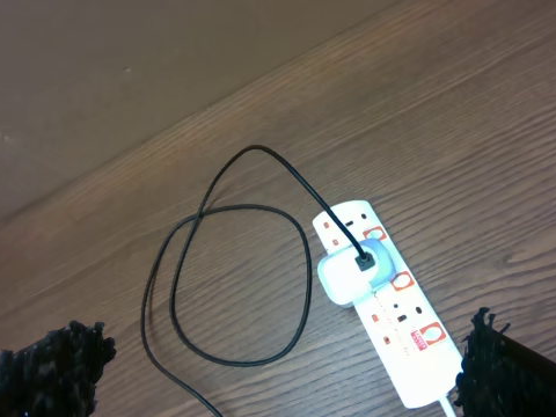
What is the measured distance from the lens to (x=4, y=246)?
60.1 cm

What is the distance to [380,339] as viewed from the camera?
350 mm

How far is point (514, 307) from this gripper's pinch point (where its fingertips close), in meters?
0.339

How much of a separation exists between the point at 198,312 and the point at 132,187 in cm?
22.5

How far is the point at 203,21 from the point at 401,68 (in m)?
0.260

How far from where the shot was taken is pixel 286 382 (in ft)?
1.269

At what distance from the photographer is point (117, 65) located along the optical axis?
47.4 centimetres

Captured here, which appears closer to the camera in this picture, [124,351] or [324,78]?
[124,351]

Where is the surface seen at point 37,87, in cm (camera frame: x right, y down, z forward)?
(-29.5, -14.9, 46.4)

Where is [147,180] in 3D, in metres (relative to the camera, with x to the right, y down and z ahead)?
(-0.191, -0.042, 0.555)

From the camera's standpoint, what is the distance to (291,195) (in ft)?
1.536

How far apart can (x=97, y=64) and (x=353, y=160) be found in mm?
337

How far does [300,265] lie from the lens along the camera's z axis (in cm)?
43.0

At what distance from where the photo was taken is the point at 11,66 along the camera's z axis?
433mm

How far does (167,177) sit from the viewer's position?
54.5 cm

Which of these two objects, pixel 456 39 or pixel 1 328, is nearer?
pixel 456 39

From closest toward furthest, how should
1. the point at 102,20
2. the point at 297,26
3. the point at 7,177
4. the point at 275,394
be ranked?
the point at 275,394 → the point at 102,20 → the point at 297,26 → the point at 7,177

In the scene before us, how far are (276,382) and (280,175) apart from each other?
242 mm

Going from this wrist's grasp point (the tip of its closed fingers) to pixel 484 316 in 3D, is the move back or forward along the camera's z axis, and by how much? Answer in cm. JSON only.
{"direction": "forward", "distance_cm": 25.6}

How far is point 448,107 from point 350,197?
161mm

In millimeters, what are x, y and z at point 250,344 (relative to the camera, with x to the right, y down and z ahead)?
(-30, 149, 414)

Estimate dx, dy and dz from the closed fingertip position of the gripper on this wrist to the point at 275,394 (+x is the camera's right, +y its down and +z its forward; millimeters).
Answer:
(-5, 157, 292)

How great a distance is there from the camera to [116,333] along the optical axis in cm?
47.4

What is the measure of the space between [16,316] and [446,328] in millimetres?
564

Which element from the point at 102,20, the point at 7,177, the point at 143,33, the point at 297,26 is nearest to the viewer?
the point at 102,20

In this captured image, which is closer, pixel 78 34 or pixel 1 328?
pixel 78 34

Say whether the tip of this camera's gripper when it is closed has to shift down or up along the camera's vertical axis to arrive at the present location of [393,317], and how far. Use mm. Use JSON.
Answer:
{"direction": "down", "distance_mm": 69}
